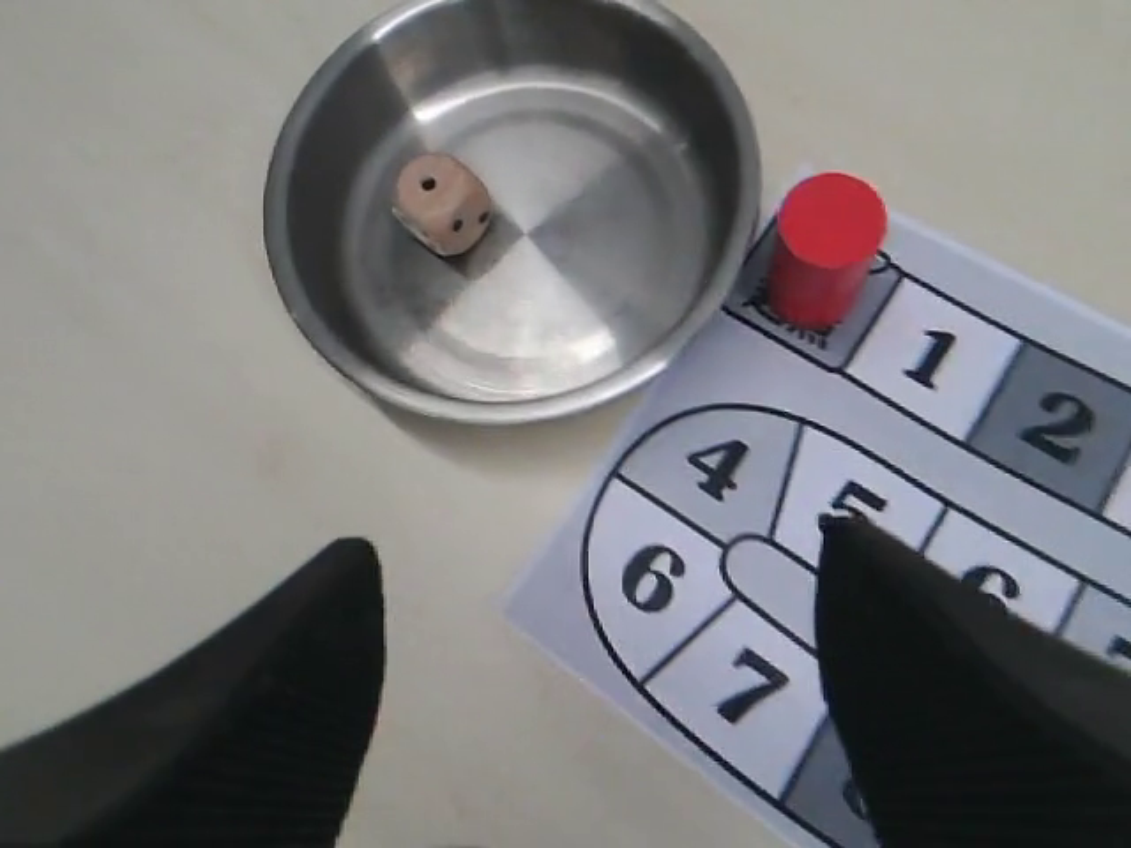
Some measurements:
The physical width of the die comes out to 3.9 centimeters.
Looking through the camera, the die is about 32.6 centimeters away.
